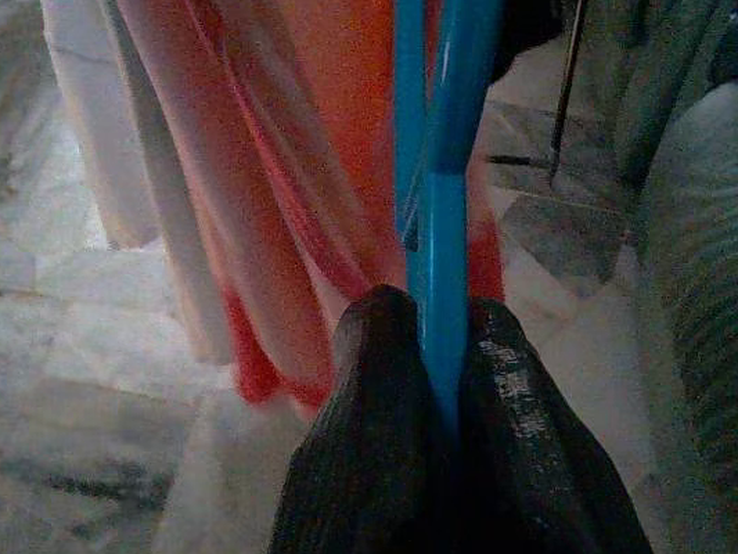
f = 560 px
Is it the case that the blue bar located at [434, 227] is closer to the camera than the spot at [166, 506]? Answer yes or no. yes
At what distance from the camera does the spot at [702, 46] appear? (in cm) 74.8 cm
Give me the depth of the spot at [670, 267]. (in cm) 60.4 cm
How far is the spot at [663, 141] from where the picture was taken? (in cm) 67.6 cm
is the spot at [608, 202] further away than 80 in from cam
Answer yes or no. no
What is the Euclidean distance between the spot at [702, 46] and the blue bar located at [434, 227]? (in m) 0.866 m
